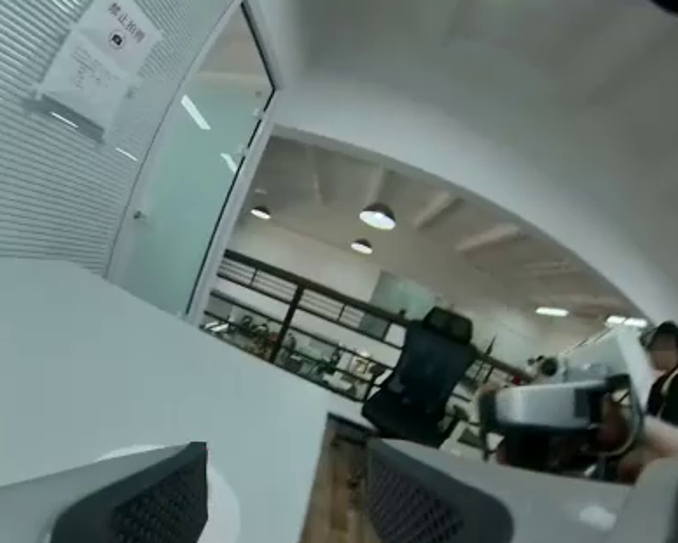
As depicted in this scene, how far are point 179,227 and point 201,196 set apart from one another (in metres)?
0.280

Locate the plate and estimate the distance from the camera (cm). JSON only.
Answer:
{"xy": [222, 526], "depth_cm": 15.4}

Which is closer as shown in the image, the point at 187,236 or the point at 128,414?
the point at 128,414

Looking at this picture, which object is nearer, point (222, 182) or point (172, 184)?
point (172, 184)

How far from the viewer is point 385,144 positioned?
214.6cm

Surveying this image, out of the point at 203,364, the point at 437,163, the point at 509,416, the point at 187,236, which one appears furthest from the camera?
the point at 437,163

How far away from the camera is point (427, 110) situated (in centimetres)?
217.1

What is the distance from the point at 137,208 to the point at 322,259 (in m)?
3.402

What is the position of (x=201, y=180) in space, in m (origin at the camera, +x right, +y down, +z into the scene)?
(-0.876, -0.626, 1.575)

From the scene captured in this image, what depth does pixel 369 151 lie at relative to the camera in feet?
7.045

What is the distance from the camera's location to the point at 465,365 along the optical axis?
1671 millimetres

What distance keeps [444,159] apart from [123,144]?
7.219ft

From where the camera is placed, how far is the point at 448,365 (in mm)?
1710

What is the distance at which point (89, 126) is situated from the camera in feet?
2.133

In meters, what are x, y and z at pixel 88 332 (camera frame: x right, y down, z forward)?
(-0.468, 0.100, 0.353)

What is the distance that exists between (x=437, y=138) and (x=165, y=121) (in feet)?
6.624

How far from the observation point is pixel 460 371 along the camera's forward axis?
167.2cm

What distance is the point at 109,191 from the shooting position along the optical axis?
2.730 ft
